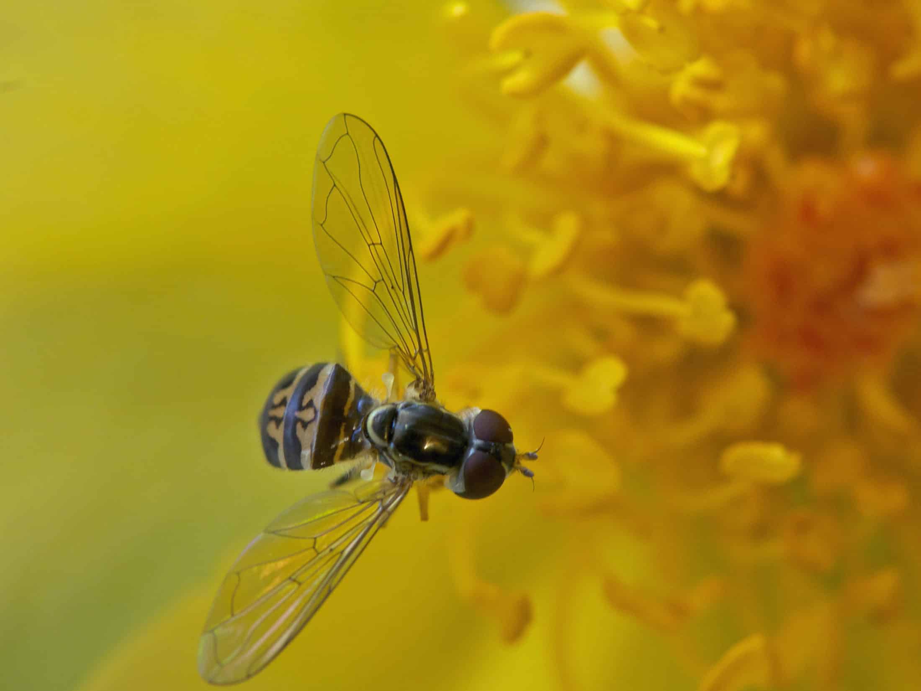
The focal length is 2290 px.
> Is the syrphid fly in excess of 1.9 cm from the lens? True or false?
true
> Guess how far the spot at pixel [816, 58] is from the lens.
5.2 cm
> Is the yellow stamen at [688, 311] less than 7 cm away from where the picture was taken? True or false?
true
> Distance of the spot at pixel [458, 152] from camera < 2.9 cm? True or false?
false
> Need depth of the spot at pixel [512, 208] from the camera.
5.4 cm
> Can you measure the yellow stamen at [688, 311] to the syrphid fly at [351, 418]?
0.8 cm
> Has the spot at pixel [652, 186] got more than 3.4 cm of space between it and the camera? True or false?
true
